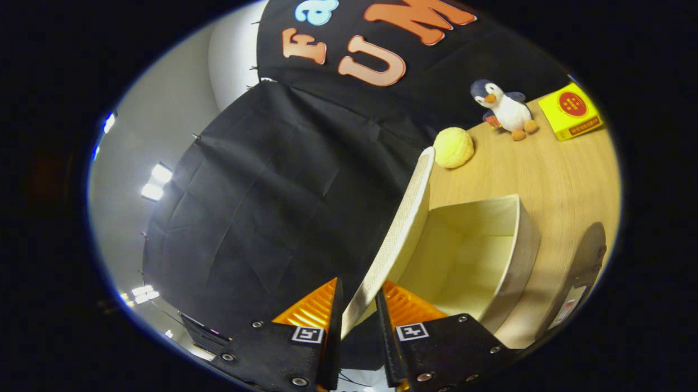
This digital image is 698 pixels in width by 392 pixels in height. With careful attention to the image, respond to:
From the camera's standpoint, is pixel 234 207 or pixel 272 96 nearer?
pixel 234 207

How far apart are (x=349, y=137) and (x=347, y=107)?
25.9 cm

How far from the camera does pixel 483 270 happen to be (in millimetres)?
293

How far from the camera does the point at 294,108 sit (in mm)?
1000

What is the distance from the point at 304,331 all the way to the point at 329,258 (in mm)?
858

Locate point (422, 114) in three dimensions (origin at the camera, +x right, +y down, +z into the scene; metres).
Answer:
(0.408, -0.530, 0.879)

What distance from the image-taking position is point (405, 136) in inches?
42.44

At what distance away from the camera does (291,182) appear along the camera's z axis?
0.91 meters

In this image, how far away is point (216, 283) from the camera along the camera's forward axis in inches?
25.18

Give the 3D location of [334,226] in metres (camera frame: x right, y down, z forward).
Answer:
(-0.076, 0.180, 0.918)

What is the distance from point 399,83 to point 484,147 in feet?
1.78

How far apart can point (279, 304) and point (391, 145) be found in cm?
122.8

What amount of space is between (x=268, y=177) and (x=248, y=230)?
32.3 centimetres

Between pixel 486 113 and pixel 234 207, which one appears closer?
pixel 486 113

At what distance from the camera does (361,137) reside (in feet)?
3.54

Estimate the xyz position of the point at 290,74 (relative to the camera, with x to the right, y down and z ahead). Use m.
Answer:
(-0.397, -0.931, 0.913)

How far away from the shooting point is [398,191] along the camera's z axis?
1.12 metres

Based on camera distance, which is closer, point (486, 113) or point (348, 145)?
point (486, 113)

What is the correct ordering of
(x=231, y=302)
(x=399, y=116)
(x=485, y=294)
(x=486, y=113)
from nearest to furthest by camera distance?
1. (x=485, y=294)
2. (x=486, y=113)
3. (x=231, y=302)
4. (x=399, y=116)

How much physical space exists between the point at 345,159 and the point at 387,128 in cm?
37.1

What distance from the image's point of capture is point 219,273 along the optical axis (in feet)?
2.18

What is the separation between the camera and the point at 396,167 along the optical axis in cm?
111.9

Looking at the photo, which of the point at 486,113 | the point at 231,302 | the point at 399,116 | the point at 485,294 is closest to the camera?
the point at 485,294
